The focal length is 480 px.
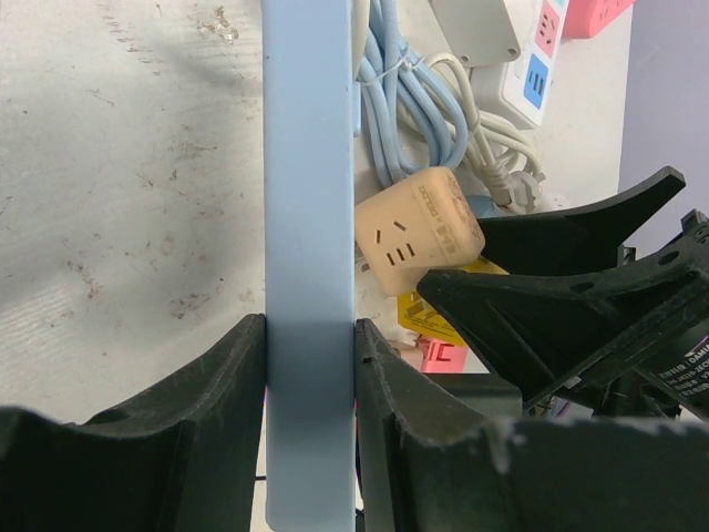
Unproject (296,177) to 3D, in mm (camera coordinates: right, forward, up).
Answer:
(-16, 133, 24)

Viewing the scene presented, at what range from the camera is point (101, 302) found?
0.671 feet

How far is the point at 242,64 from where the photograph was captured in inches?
9.22

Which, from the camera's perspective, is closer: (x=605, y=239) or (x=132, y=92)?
(x=132, y=92)

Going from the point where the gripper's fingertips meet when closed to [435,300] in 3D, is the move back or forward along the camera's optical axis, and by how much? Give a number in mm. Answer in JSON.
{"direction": "forward", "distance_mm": 100}

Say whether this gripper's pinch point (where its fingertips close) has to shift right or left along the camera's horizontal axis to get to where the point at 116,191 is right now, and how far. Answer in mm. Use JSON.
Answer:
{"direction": "left", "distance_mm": 89}

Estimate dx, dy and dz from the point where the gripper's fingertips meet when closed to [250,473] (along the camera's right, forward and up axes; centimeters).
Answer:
(-0.9, -4.6, -2.7)

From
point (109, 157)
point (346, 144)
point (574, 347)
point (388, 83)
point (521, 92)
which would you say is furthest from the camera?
point (521, 92)

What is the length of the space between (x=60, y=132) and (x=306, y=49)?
0.377 ft

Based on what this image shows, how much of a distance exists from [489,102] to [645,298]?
0.694 ft

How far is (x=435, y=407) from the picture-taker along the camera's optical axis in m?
0.08

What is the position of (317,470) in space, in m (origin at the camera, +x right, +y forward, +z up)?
(-0.011, 0.140, -0.060)

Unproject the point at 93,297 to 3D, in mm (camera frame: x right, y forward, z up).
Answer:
(-114, 202, -14)

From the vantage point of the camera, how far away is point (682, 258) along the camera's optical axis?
185mm

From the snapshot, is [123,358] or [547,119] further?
[547,119]

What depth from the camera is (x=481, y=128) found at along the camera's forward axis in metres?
0.35

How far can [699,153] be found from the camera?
66.4 cm

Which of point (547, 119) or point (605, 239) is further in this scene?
point (547, 119)

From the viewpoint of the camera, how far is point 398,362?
10.4 centimetres

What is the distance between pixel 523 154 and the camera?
0.39 m

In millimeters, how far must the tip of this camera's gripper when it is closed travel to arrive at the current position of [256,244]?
122

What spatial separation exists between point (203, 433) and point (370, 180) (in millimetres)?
264

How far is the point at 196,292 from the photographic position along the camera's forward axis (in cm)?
23.8

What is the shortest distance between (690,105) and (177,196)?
701 mm

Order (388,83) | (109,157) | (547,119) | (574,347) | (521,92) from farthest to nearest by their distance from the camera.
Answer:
(547,119), (521,92), (388,83), (574,347), (109,157)

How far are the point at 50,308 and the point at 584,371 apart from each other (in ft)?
0.76

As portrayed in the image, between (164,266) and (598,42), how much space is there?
54.0cm
